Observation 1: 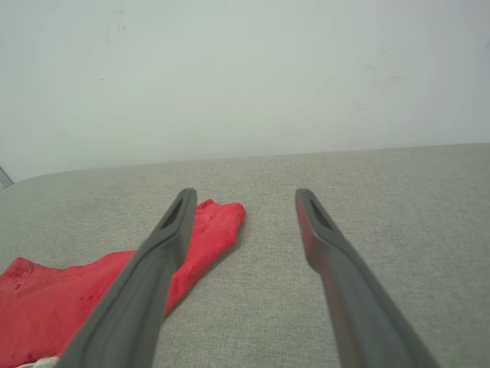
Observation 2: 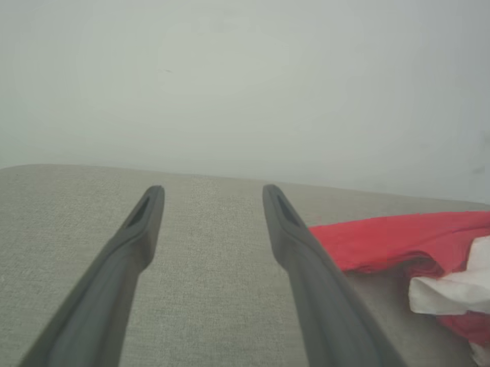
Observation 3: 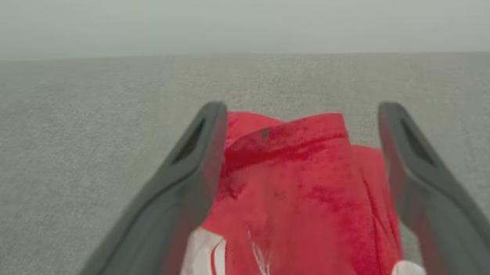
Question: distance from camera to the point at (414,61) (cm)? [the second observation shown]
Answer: 56.0 cm

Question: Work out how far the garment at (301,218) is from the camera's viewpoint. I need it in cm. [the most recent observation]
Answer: 21.0 cm

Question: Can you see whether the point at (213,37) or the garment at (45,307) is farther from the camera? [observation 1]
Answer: The point at (213,37)

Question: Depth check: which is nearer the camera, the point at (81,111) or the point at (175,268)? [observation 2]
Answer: The point at (175,268)

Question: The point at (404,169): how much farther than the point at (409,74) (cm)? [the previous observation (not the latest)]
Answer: 11.8 cm

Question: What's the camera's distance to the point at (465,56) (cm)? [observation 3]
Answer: 40.2 cm

